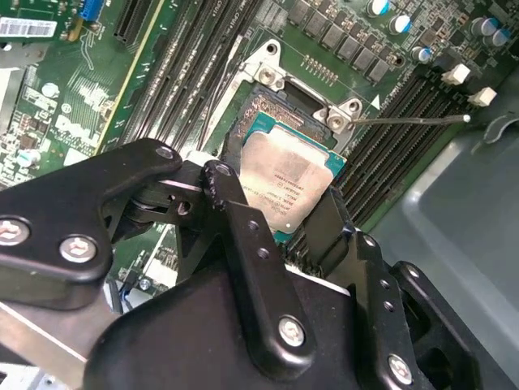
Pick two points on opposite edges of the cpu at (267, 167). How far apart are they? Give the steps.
True size ~ 4.3 cm
Opposite edges: (241, 148), (316, 204)
Apparent size = sqrt((316 - 241)**2 + (204 - 148)**2) = 94 px
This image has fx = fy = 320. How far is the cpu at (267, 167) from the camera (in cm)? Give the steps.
Distance = focal length * true size / apparent size = 320 * 4.3 / 94 = 14.6 cm
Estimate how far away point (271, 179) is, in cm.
14.3
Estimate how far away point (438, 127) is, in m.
0.186
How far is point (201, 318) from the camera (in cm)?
6.2
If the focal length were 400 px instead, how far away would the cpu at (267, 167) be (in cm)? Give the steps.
Distance = focal length * true size / apparent size = 400 * 4.3 / 94 = 18.3 cm
